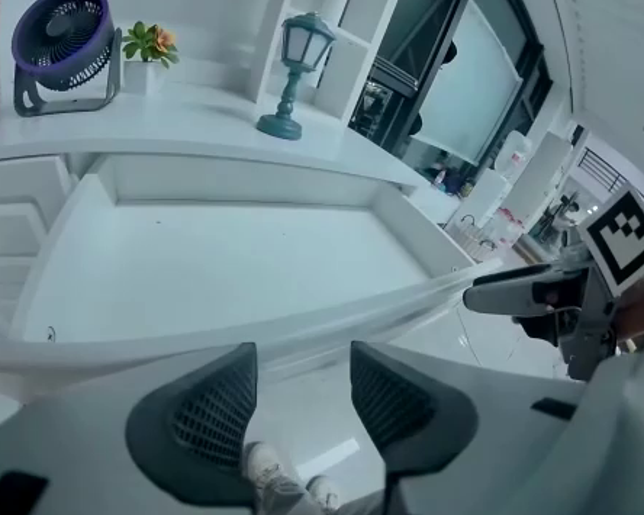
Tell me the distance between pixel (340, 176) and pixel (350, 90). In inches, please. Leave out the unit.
14.6
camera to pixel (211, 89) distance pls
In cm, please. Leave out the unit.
48.2
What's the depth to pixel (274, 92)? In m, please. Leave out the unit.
0.631
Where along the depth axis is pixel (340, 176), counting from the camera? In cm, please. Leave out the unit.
41.6
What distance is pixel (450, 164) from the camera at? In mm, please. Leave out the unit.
2312
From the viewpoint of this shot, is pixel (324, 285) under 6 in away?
No.
